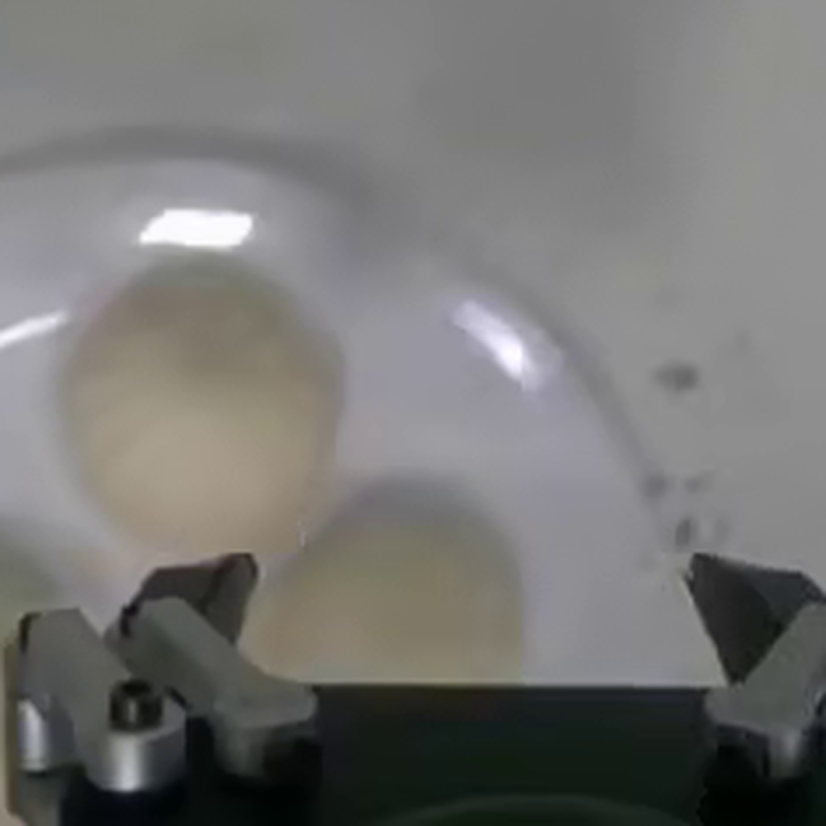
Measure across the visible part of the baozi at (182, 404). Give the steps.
True span ≈ 8.3 cm
Edge pixels: (56, 400), (340, 409)
Span in pixels = sqrt((340 - 56)^2 + (409 - 400)^2) = 284 px
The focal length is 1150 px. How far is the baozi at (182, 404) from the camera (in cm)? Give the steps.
Distance from the camera = focal length * true span / span in pixels = 1150 * 8.3 / 284 = 33.6 cm
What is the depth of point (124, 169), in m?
0.340
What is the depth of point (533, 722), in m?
0.154
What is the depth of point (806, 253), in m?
0.406
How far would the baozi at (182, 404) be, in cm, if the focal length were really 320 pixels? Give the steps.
Distance from the camera = focal length * true span / span in pixels = 320 * 8.3 / 284 = 9.4 cm
